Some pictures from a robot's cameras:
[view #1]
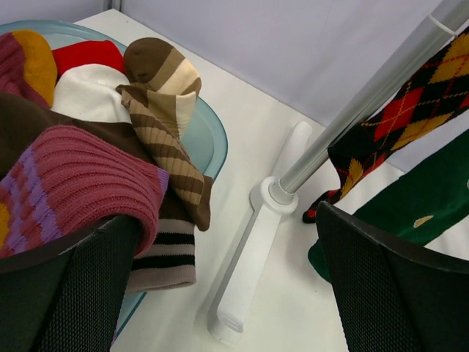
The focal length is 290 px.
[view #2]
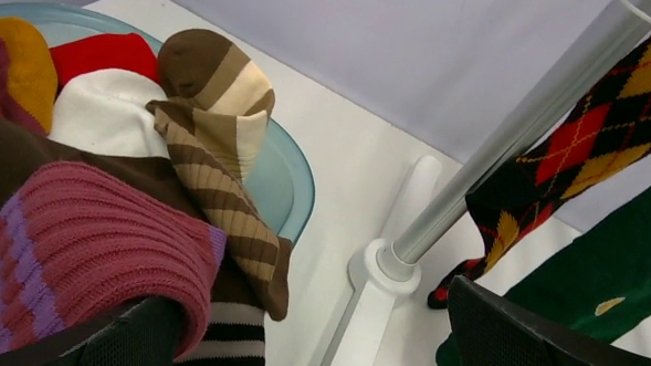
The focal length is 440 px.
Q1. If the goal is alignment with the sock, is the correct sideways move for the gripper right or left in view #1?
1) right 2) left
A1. 1)

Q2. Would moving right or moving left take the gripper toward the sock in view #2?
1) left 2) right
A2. 2)

